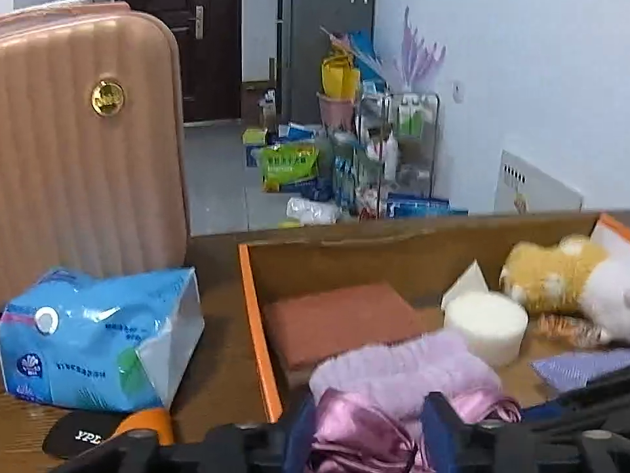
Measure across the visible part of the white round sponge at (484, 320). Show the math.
Actual span ≈ 5.8 cm
Edges: (454, 299), (520, 346)
Span in the image = √((520 - 454)² + (346 - 299)²) = 81 px
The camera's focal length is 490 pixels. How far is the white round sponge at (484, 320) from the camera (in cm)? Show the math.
Depth = focal length × actual span / span in the image = 490 × 5.8 / 81 = 35.1 cm
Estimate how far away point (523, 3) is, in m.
1.266
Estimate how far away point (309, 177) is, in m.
2.642
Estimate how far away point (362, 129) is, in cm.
219.1
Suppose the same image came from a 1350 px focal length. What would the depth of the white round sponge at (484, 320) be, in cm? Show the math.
Depth = focal length × actual span / span in the image = 1350 × 5.8 / 81 = 96.7 cm
